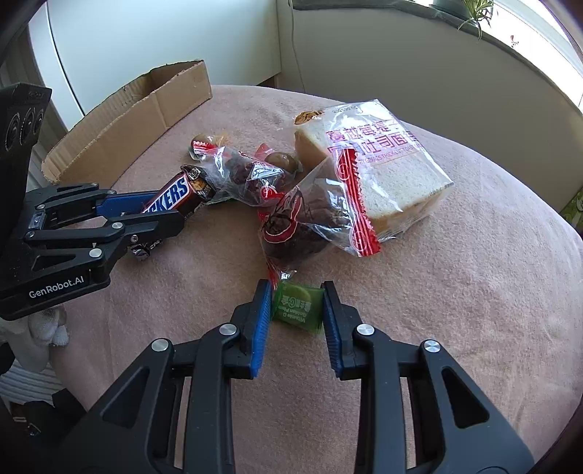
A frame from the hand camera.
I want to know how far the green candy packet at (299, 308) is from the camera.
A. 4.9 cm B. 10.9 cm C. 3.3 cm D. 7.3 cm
B
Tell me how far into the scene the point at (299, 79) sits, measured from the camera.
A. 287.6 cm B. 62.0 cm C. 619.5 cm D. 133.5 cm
B
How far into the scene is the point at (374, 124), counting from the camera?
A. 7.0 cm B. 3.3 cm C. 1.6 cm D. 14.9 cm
D
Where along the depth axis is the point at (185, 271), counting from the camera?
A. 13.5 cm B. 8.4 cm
A
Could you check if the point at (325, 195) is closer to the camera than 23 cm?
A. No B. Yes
B
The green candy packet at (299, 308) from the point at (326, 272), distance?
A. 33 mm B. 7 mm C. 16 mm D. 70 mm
A
